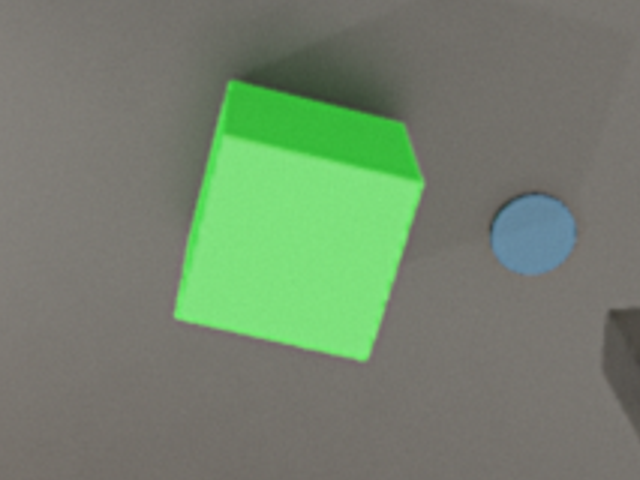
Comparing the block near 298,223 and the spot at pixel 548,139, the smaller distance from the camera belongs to the block near 298,223.
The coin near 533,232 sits 0.267 m from the camera.
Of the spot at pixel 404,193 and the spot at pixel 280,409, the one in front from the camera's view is the spot at pixel 404,193.
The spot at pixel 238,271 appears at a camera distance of 0.228 m.
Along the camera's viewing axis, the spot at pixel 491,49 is 0.252 m out.
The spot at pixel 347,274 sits 0.229 m from the camera.
